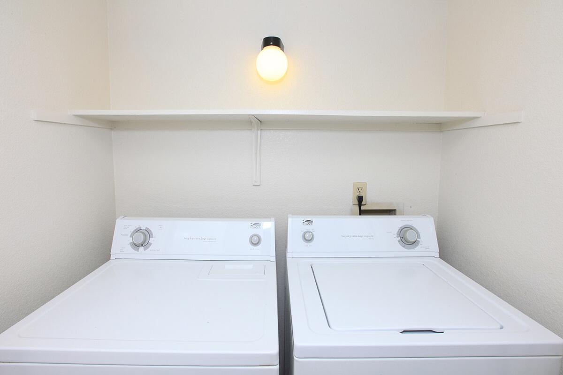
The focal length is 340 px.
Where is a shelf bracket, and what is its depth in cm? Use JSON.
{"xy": [255, 149], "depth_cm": 151.5}
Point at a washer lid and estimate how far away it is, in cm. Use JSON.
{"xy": [394, 298], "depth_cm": 100.9}
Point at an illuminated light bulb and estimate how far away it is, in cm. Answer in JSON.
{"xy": [272, 59], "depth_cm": 136.9}
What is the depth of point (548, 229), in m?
1.004
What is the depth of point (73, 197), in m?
1.287
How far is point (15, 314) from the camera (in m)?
1.055
